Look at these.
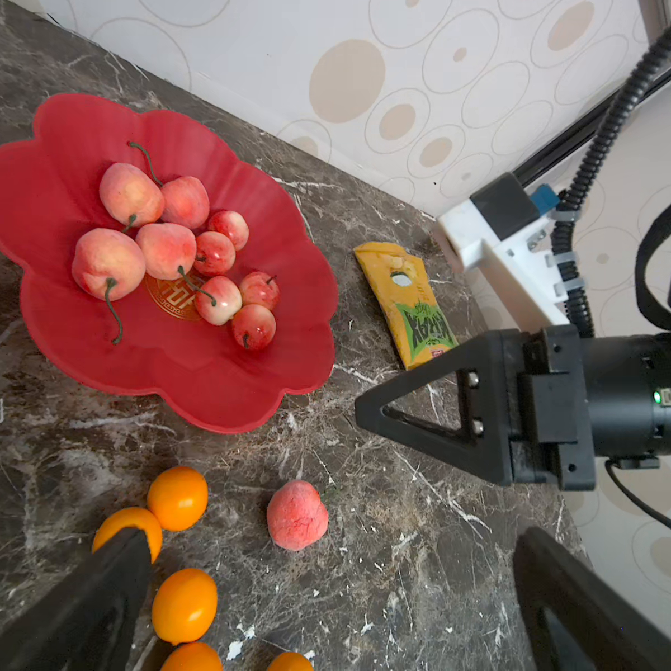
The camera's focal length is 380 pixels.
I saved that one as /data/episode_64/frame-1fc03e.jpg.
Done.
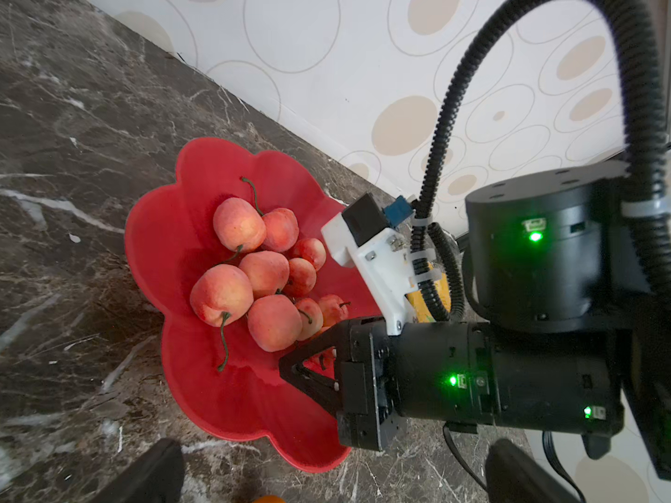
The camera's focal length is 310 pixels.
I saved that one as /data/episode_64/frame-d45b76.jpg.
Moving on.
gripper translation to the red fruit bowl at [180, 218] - left 10.6 cm, up 2.5 cm, forward 15.1 cm
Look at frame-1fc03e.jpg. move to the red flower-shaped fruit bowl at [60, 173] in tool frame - left 17.5 cm, up 6.5 cm, forward 20.1 cm
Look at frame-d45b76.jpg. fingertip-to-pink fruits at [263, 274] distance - 17.1 cm
